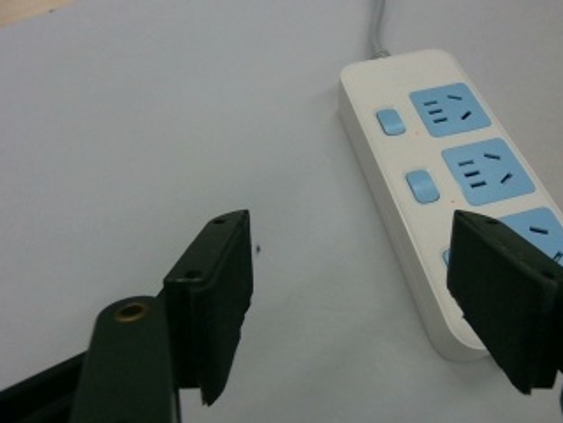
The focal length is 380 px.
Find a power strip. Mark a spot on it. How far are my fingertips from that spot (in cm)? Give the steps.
Where the fingertips would meet: at (352, 237), depth ≈ 11.4 cm
Power strip: at (442, 163), depth ≈ 18.5 cm
Forward = object depth - fingertip depth = 18.5 - 11.4 = 7.1 cm
Right of the fingertips ≈ 5.0 cm
Down from the fingertips ≈ -3.1 cm
Straight-line distance = √(forward² + right² + down²) = √(7.1² + 5.0² + (-3.1)²) = 9.2 cm
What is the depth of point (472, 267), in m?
0.090
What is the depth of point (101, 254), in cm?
19.1
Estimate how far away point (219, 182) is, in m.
0.214
